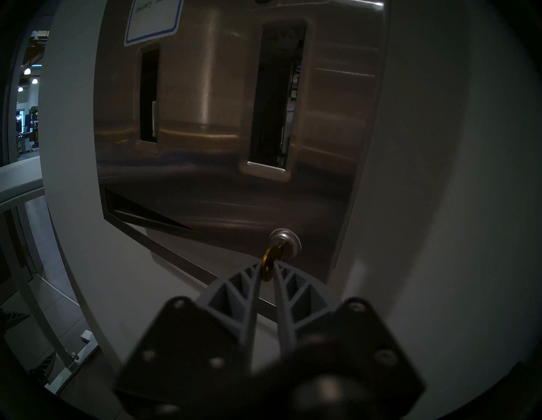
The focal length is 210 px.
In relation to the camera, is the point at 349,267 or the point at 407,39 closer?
the point at 407,39

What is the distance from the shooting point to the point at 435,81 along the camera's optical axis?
177 millimetres

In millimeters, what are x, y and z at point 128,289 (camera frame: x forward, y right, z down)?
(393, -290, 170)

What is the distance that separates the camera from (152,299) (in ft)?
1.258

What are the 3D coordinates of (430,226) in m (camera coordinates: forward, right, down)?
(0.226, 0.197, 0.022)

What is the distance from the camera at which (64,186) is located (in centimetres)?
34.7

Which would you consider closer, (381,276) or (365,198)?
(365,198)

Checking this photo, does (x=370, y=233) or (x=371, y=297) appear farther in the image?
(x=371, y=297)

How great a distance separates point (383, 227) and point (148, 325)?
0.510 m

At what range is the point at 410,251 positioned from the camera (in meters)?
0.240

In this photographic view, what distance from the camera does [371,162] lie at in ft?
0.724

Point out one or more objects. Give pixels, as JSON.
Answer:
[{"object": "brass key", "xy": [268, 259]}, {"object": "lock", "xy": [286, 241]}]

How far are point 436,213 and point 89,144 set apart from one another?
0.514 m

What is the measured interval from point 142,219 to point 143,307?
0.890 ft

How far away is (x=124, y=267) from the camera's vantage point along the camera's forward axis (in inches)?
14.64

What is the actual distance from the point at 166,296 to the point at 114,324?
27.2 centimetres

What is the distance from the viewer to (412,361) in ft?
0.955

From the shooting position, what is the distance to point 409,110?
0.195 metres
